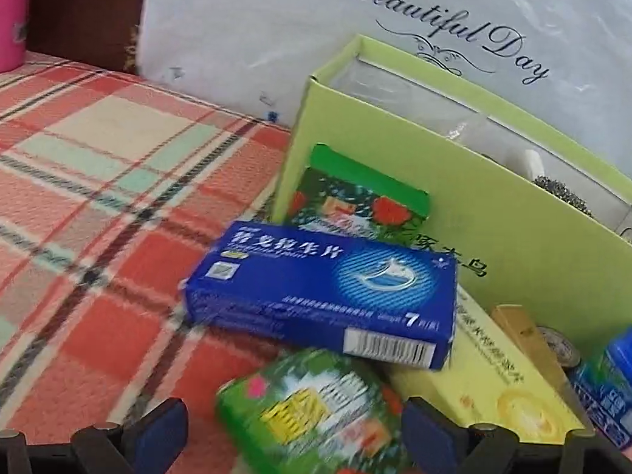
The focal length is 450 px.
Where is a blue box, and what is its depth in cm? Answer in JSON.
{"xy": [369, 298], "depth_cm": 17.2}
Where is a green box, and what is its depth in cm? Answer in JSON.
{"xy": [585, 276], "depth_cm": 20.6}
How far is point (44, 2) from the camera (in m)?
0.329
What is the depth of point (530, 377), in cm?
17.9
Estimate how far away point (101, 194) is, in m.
0.229
